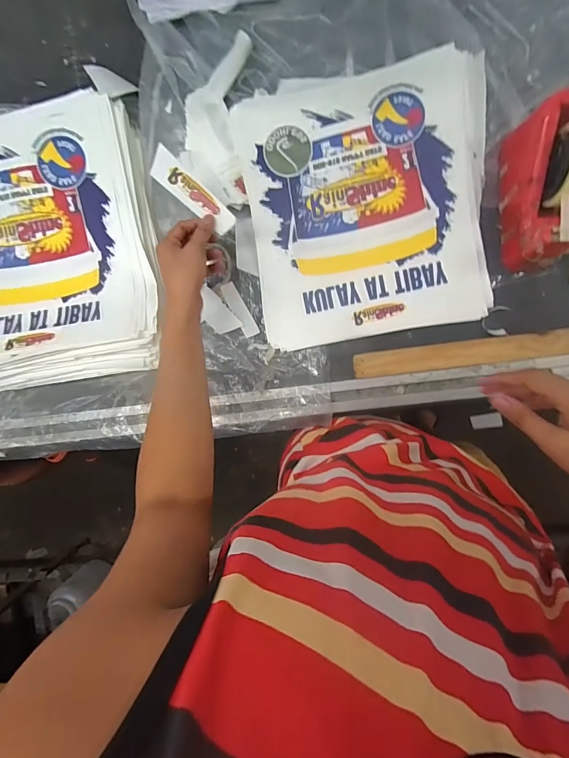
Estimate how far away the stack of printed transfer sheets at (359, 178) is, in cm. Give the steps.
Endpoints: (351, 76), (394, 333)
Real size ~ 39.6 cm
Apparent size = sqrt((394 - 351)**2 + (333 - 76)**2) = 261 px
Focal length ~ 370 px
Distance = focal length * real size / apparent size = 370 * 39.6 / 261 = 56.1 cm
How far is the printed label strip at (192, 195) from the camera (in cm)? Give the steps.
Endpoints: (154, 155), (231, 230)
Real size ~ 14.7 cm
Apparent size = sqrt((231 - 154)**2 + (230 - 155)**2) = 107 px
Distance = focal length * real size / apparent size = 370 * 14.7 / 107 = 50.8 cm
